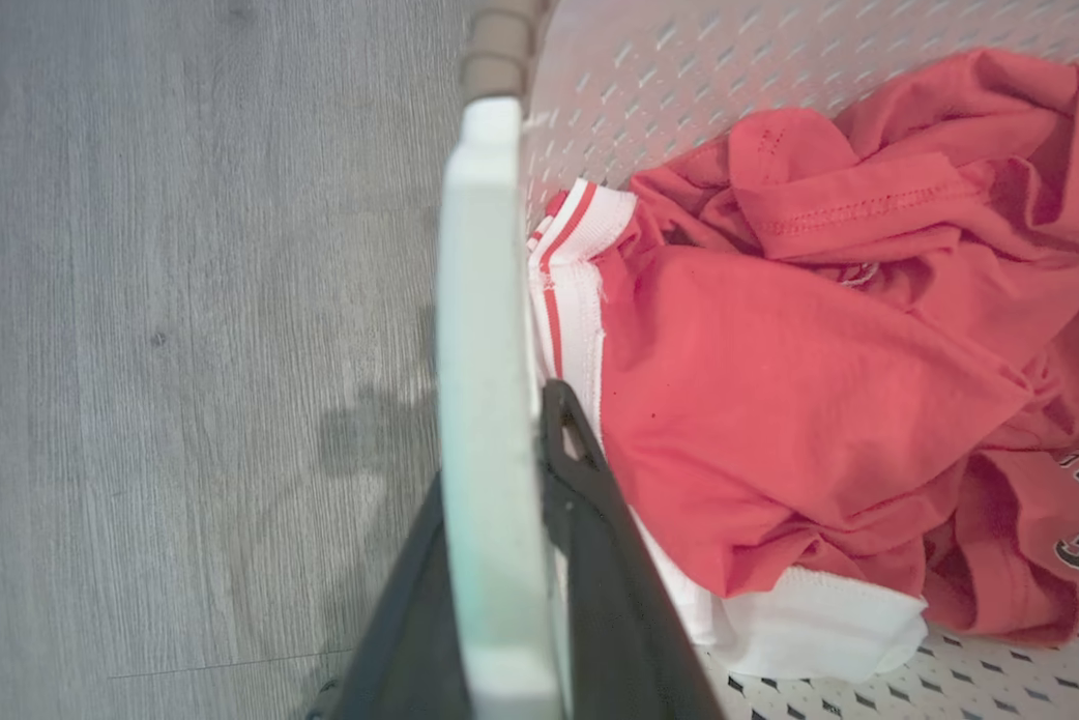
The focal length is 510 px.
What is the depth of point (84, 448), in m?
0.343
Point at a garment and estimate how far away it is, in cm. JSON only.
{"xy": [812, 368], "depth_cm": 16.5}
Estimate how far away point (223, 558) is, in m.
0.347
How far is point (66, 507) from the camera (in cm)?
34.0
